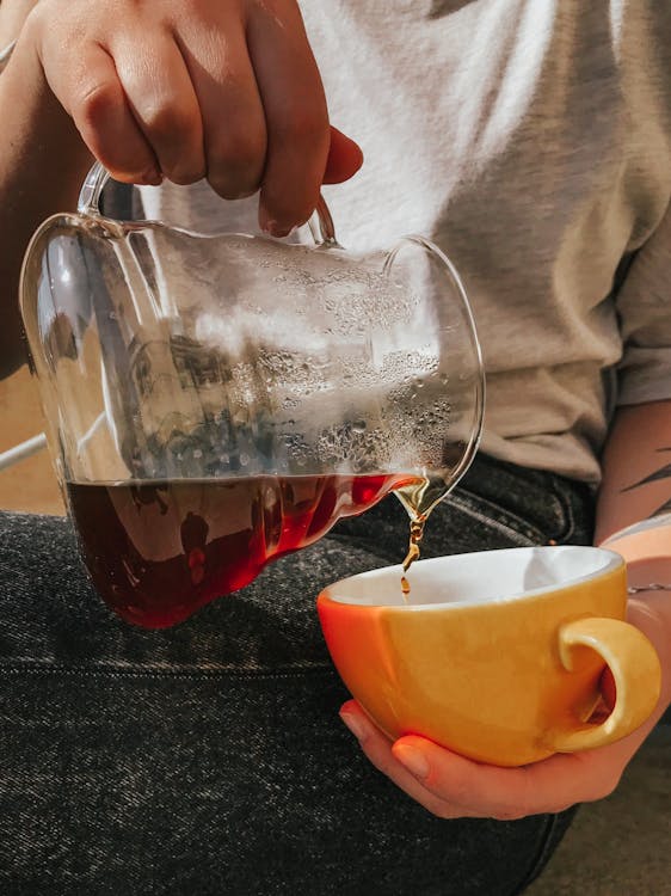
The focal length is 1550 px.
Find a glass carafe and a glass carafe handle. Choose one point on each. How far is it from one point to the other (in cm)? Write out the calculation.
Glass carafe: pixel (239, 394), depth ≈ 49.4 cm
Glass carafe handle: pixel (103, 176), depth ≈ 49.8 cm
Gap across the image ≈ 8.3 cm
Depth gap = 49.8 − 49.4 = 0.4 cm
Total distance = √(gap across the image² + depth gap²) = √(8.3² + 0.4²) = 8.3 cm
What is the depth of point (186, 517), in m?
0.475
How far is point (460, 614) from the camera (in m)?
0.473
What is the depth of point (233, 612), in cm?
55.7
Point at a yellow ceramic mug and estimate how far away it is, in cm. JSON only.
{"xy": [494, 651], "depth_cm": 47.4}
